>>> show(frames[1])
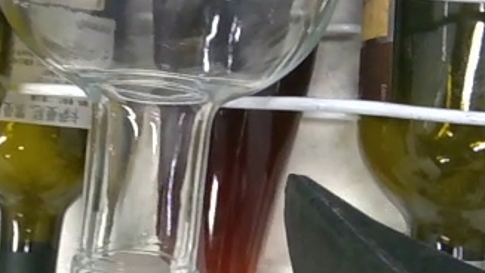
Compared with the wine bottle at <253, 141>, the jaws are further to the left in the image.
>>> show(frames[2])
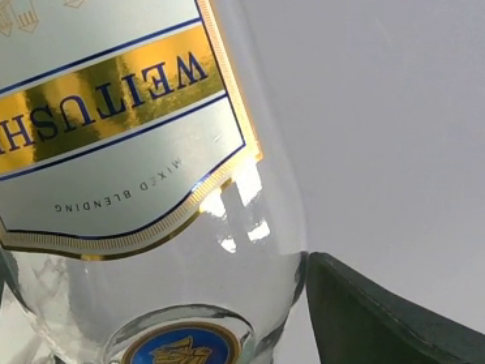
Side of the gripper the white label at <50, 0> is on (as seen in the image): left
